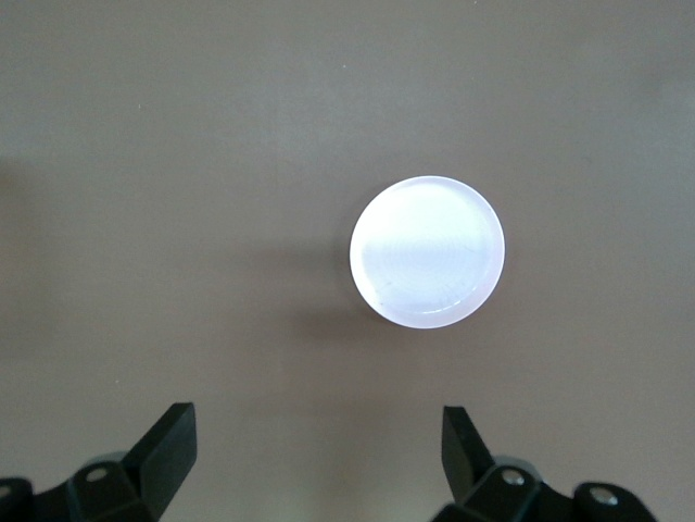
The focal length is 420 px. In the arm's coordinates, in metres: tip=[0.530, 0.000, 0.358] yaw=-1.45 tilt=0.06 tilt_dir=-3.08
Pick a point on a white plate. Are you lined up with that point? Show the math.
White plate: pixel (428, 238)
Going straight down, the gripper lands at: (339, 260)
Gap right in the picture ~ 0.108 m
Gap up in the picture ~ 0.027 m
Picture right, in the arm's axes = (cos(yaw), sin(yaw)) = (cos(-1.45), sin(-1.45)) = (0.121, -0.993)
Picture up, in the arm's axes = (-sin(yaw), cos(yaw)) = (0.993, 0.121)
Move = gap right * picture right + gap up * picture up = 0.108 * (0.121, -0.993) + 0.027 * (0.993, 0.121) = (0.040, -0.104) m
Target = tip + move = (0.530, 0.000) + (0.040, -0.104) = (0.570, -0.104) m
Distance to move = sqrt(0.040**2 + (-0.104)**2) = 0.111 m
Lined up (within 0.02 m)? 0.111 >= 0.02, so no
